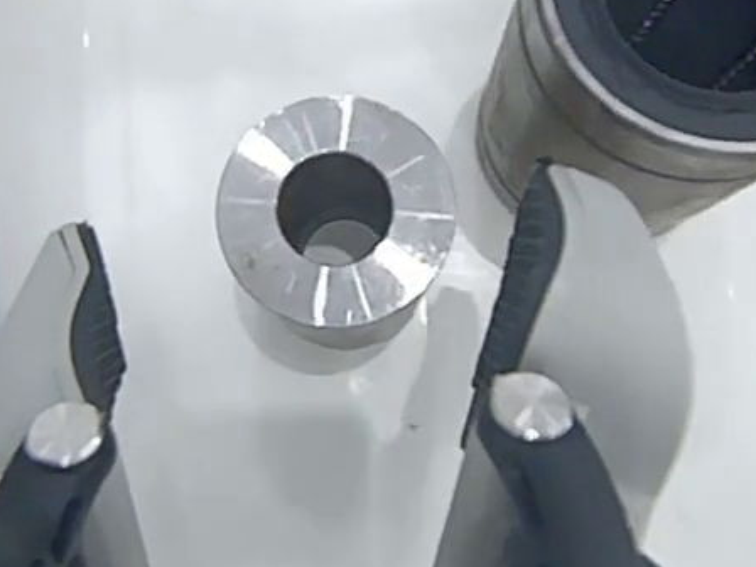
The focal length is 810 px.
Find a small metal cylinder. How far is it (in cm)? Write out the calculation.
Pixel: (334, 198)
Edge pixels: (235, 150), (435, 280)
Apparent span = √((435 - 235)² + (280 - 150)²) = 239 px
Actual span ≈ 3.9 cm
Distance from the camera = focal length × actual span / apparent span = 810 × 3.9 / 239 = 13.2 cm
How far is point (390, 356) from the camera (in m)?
0.174
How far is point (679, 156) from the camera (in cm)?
10.8
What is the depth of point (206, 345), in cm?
17.9
